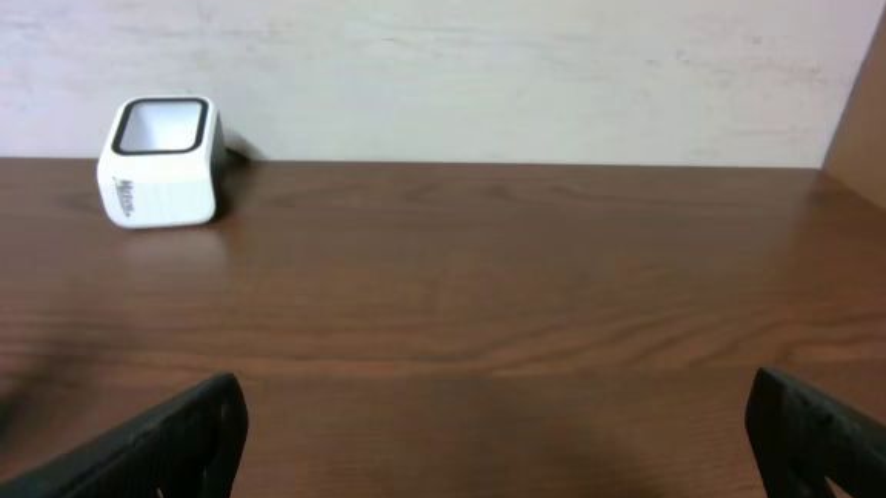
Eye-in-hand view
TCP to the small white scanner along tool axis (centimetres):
34.2
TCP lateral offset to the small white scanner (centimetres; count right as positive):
-28.2
